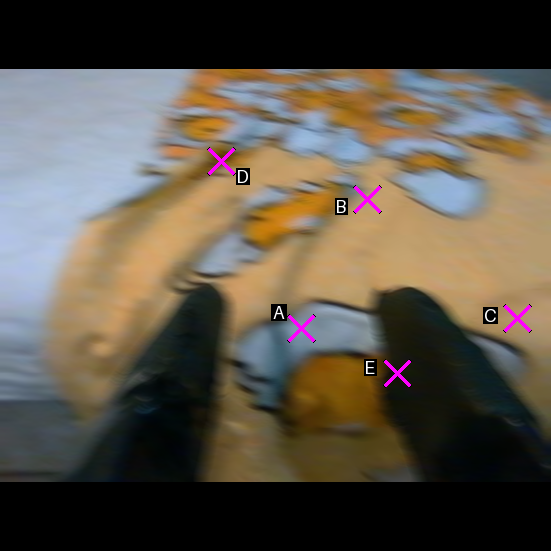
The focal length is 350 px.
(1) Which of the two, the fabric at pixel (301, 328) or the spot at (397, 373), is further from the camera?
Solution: The fabric at pixel (301, 328)
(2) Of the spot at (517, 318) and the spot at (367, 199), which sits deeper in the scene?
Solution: The spot at (367, 199)
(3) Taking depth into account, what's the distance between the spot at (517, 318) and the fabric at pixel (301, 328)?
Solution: Approximately 212 mm
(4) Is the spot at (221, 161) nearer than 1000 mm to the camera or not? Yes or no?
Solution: Yes
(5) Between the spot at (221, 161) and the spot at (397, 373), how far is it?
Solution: Approximately 490 mm
